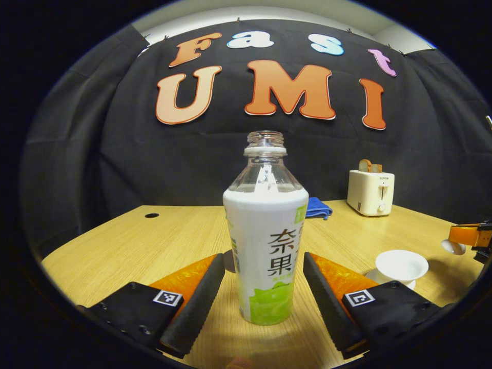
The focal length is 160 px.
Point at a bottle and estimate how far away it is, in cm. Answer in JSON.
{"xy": [266, 196], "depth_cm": 9.7}
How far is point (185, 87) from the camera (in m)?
0.518
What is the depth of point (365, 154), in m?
0.625
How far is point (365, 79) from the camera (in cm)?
53.0
